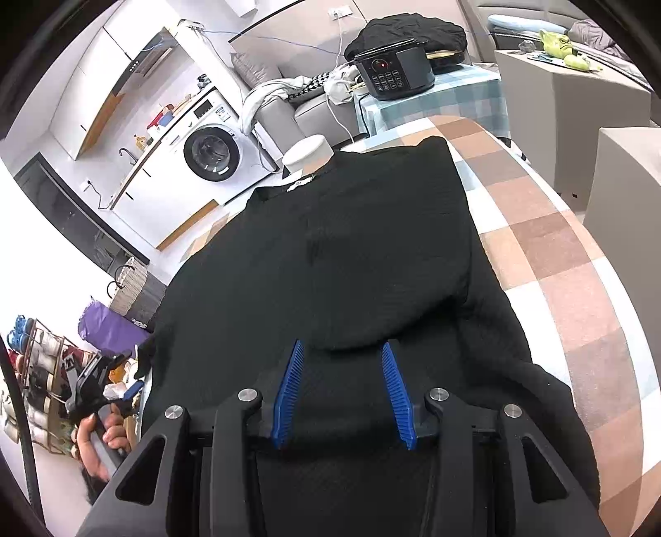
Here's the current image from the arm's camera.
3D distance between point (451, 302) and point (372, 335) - 6.1 cm.
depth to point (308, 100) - 132.9 cm.
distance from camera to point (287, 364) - 10.0 cm.
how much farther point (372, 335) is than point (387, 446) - 4.2 cm.
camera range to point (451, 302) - 15.7 cm.
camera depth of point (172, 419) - 6.1 cm.
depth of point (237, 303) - 29.6 cm.
